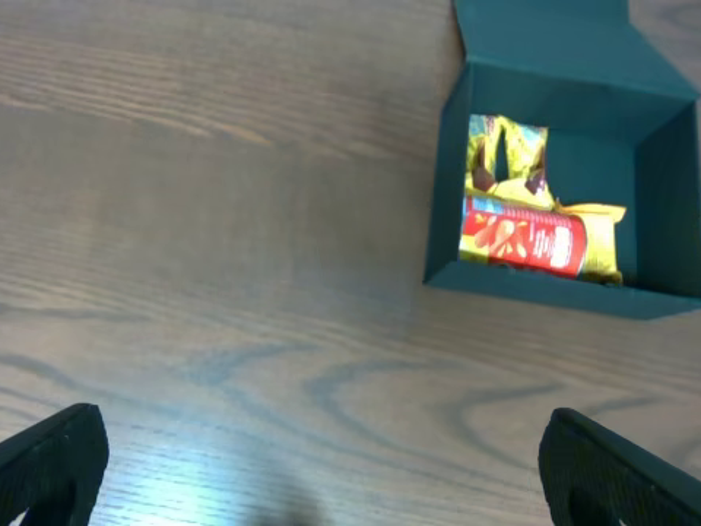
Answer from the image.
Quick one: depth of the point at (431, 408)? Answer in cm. 39.6 centimeters
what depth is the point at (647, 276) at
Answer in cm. 43.4 centimeters
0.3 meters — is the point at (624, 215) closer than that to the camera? no
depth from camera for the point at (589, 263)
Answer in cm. 41.9 centimeters
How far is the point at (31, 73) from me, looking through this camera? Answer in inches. 17.5 inches
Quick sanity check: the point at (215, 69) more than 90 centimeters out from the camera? no
